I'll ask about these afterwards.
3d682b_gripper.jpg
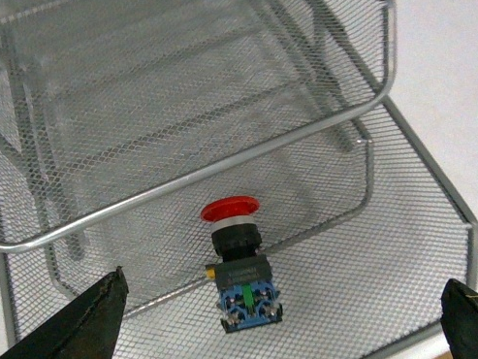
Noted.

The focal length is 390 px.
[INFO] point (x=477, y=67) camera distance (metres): 0.398
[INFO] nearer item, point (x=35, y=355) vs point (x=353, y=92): point (x=35, y=355)
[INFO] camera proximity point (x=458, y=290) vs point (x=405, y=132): point (x=458, y=290)
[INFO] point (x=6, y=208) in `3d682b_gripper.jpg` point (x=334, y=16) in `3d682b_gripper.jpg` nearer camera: point (x=6, y=208) in `3d682b_gripper.jpg`
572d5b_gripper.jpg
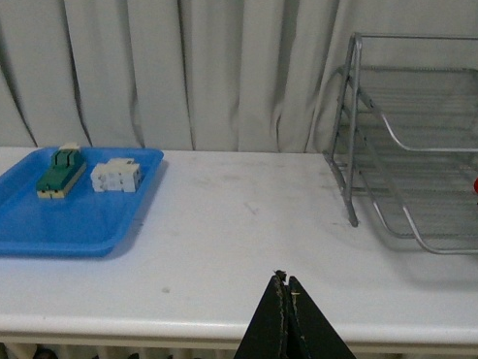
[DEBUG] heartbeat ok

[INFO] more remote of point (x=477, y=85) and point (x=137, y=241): point (x=477, y=85)
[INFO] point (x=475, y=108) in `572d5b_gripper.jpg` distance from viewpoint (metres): 0.652
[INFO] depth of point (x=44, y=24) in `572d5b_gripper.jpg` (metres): 0.703
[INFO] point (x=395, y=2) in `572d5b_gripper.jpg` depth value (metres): 0.656
